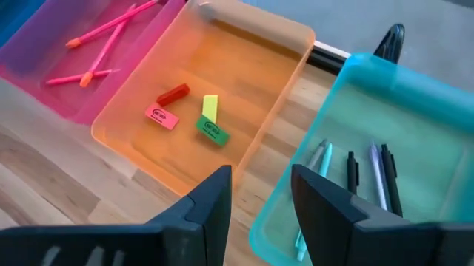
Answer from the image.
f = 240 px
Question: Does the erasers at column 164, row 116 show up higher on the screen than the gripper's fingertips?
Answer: Yes.

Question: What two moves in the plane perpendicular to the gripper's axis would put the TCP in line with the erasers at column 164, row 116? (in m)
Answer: To line the gripper up with the erasers at column 164, row 116 in its own frame, it should move 0.12 m to the left and 0.04 m down.

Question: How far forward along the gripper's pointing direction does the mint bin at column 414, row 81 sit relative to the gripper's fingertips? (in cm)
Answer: Looks like 19 cm.

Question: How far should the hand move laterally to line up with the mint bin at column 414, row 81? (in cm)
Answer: Estimate: 20 cm to the right.

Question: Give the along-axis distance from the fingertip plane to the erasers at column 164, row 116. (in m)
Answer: 0.24 m ahead.

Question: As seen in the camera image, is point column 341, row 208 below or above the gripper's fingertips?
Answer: Point column 341, row 208 appears below the gripper's fingertips in the camera image.

